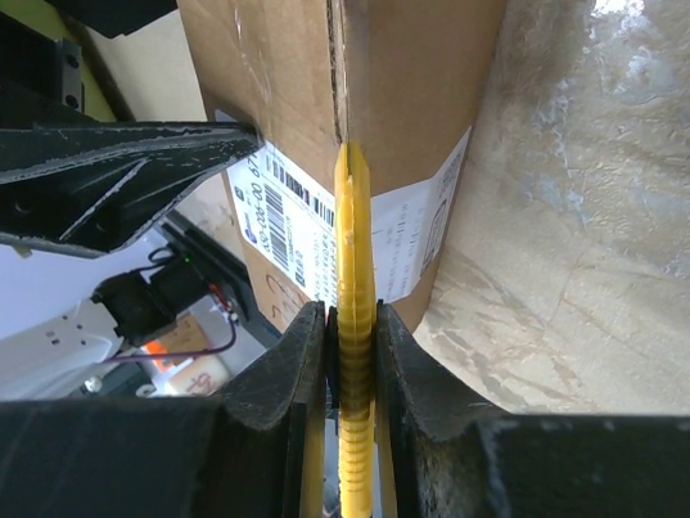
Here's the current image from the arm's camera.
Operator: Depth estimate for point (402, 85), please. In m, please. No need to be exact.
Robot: About 0.13 metres.
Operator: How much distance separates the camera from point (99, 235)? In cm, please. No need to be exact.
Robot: About 19 centimetres.
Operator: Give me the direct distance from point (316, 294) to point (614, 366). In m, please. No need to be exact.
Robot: About 0.13 metres.
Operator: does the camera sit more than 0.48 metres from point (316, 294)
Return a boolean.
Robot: False
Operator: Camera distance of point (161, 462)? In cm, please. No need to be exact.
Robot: About 3 centimetres.
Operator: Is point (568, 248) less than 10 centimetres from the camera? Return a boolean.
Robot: False
